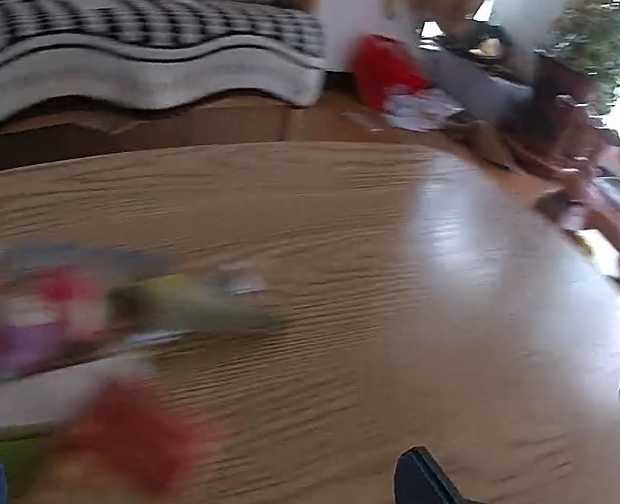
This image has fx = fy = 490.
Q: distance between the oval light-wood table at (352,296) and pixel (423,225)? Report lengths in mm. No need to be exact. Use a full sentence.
A straight line from the oval light-wood table at (352,296) to pixel (423,225) would be 160 millimeters long.
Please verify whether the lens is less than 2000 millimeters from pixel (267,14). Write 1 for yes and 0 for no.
1
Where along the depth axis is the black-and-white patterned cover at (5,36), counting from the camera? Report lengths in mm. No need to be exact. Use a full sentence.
Measured from the camera, the black-and-white patterned cover at (5,36) is 676 millimeters away.
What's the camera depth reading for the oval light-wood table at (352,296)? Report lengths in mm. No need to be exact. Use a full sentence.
By my estimate, the oval light-wood table at (352,296) is 357 millimeters from the camera.
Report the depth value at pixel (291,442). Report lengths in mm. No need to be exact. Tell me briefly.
Pixel (291,442) sits 243 millimeters from the camera.
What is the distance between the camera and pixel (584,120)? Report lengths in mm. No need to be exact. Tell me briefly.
Looking through the camera, pixel (584,120) is about 1360 millimeters away.
